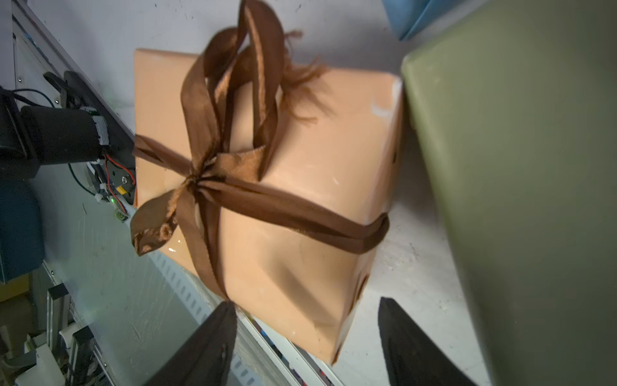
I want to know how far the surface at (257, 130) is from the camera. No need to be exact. 89 millimetres
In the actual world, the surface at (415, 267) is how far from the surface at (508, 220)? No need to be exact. 86 millimetres
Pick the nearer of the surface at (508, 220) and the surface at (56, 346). the surface at (508, 220)
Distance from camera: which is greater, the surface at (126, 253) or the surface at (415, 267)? the surface at (126, 253)
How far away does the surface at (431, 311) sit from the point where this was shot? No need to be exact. 144 millimetres
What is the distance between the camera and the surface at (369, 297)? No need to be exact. 163 millimetres
